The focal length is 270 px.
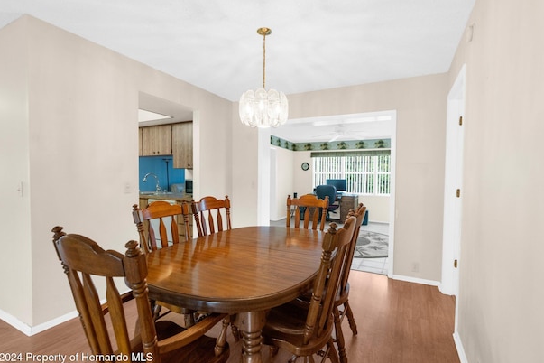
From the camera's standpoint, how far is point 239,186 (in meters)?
4.38

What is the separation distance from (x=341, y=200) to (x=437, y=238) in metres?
4.03

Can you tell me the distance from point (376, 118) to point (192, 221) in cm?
296

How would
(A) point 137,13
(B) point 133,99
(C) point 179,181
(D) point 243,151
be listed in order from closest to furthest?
(A) point 137,13
(B) point 133,99
(D) point 243,151
(C) point 179,181

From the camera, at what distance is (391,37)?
234 centimetres

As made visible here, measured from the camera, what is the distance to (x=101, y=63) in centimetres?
261

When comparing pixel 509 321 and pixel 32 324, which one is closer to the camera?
pixel 509 321

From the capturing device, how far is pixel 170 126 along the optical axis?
15.8 ft

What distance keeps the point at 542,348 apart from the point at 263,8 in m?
2.30

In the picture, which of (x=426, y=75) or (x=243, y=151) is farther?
(x=243, y=151)

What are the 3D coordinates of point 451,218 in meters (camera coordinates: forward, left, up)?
(2.85, -1.93, -0.39)

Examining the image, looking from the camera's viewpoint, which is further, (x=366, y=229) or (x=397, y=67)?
(x=366, y=229)

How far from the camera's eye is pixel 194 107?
373 cm

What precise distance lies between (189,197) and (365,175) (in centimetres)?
535

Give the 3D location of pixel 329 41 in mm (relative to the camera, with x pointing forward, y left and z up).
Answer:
(2429, -524, 1259)

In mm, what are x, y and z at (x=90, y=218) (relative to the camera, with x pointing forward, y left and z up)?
(2526, 1672, -346)

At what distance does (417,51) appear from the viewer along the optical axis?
259cm

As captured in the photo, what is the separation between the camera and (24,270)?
2.19 metres

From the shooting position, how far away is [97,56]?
2.58 m

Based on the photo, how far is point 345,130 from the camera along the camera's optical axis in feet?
20.4

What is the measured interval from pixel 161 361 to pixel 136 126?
245 cm

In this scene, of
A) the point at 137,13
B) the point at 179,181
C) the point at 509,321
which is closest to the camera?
the point at 509,321

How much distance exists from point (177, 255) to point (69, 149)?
1527 mm
